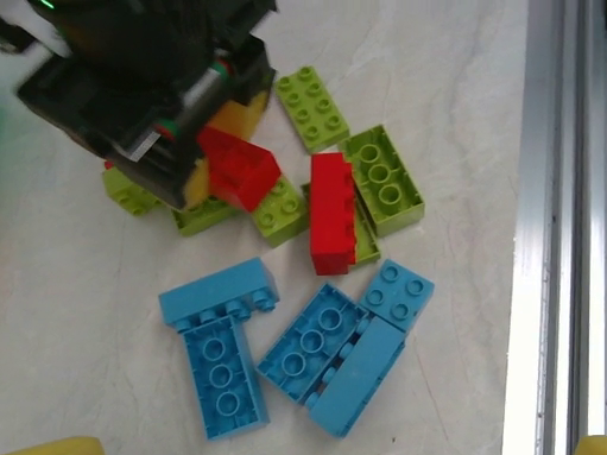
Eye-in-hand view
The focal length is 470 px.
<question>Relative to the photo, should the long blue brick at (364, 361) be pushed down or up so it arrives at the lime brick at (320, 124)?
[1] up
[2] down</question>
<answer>1</answer>
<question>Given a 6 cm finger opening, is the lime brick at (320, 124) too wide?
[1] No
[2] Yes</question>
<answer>1</answer>
